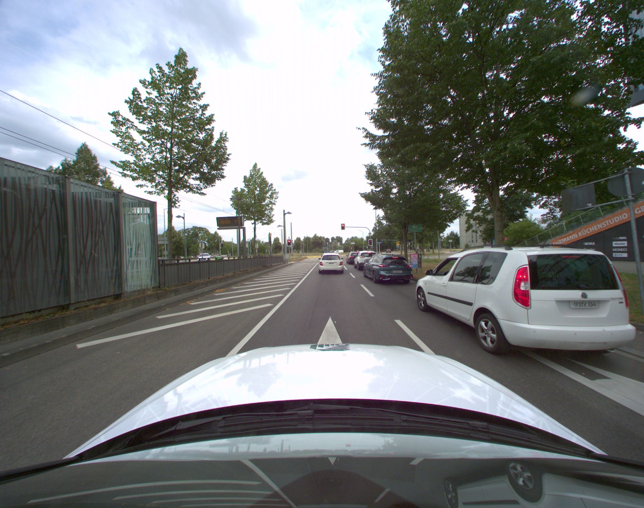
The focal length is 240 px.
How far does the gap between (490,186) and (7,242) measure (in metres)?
12.3

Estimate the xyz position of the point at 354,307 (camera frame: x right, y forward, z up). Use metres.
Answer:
(0.77, 6.57, -1.49)

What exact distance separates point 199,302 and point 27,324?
11.9ft

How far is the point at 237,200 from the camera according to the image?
1756 centimetres

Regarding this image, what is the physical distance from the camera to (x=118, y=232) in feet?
20.0

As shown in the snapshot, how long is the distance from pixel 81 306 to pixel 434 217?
17025 millimetres

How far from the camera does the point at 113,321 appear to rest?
5.02 metres

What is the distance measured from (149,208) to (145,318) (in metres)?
3.36

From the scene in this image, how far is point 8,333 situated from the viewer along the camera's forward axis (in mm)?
3815

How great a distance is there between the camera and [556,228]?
46.3 meters

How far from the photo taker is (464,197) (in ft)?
60.6

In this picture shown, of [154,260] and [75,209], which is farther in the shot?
[154,260]

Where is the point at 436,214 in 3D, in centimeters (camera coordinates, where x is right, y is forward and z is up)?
(724, 1582, 249)

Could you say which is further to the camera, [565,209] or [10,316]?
[565,209]

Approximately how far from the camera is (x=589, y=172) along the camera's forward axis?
699 cm

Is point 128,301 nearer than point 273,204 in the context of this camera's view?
Yes

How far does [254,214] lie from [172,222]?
374 inches

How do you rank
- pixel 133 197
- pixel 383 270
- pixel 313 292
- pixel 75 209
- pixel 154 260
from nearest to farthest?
pixel 75 209 < pixel 133 197 < pixel 154 260 < pixel 313 292 < pixel 383 270

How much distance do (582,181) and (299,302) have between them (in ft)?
28.6

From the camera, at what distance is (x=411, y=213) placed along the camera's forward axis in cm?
1639

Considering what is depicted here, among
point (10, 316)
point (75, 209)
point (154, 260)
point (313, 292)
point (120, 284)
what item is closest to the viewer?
point (10, 316)

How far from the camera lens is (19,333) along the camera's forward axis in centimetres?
396

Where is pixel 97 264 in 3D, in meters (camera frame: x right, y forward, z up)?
(-5.29, 5.57, -0.27)
